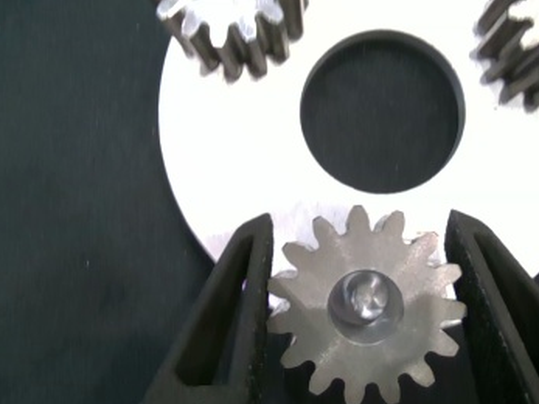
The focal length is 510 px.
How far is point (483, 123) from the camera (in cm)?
15.3
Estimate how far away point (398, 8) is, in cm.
15.2
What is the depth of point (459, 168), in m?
0.153
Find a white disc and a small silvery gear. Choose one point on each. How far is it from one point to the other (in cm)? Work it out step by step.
White disc: at (516, 177), depth ≈ 15.3 cm
Small silvery gear: at (230, 14), depth ≈ 12.6 cm
Difference across the image ≈ 9.0 cm
Depth difference = 15.3 - 12.6 = 2.7 cm
Total distance = √(difference across the image² + depth difference²) = √(9.0² + 2.7²) = 9.4 cm
